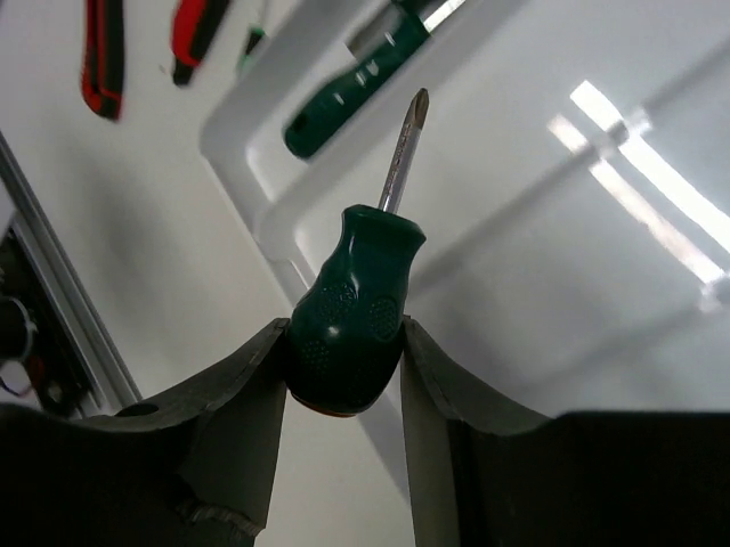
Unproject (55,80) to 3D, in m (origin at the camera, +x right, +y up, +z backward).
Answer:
(-0.297, 0.192, -0.423)

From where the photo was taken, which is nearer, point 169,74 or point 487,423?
point 487,423

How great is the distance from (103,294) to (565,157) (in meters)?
0.393

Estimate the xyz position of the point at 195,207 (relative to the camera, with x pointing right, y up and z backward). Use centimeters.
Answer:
(-12.9, 5.5, -34.0)

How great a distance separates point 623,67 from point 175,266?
1.052 feet

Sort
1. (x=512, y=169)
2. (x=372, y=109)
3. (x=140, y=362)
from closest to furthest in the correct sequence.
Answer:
(x=512, y=169), (x=372, y=109), (x=140, y=362)

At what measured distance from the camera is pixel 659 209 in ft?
0.634

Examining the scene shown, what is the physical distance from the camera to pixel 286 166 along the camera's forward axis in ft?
0.955

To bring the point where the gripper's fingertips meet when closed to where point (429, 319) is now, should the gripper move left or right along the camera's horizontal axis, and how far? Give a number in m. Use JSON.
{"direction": "right", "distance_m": 0.042}

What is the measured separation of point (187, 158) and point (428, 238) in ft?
0.680

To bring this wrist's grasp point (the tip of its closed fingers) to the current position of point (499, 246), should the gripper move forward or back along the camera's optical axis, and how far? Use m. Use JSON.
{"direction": "forward", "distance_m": 0.079}

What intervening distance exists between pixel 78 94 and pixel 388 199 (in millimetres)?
408

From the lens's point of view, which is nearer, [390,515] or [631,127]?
[631,127]

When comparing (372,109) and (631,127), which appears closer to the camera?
(631,127)

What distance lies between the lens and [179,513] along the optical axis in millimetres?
62

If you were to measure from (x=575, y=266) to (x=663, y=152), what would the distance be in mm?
60

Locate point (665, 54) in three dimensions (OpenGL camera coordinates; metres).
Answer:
(0.128, 0.097, -0.188)

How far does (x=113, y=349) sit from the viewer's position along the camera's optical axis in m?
0.402

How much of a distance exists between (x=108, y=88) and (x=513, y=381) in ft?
1.246

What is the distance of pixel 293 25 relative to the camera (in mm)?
243

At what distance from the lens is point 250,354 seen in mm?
108

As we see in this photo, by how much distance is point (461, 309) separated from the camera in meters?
0.240

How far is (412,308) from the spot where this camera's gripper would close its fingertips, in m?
0.109

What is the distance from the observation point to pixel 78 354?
0.427 meters

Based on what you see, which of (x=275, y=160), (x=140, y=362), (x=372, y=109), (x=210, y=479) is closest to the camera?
(x=210, y=479)

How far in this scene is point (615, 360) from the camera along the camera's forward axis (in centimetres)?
20.6

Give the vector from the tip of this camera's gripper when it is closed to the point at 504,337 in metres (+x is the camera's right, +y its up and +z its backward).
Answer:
(0.078, -0.013, -0.080)
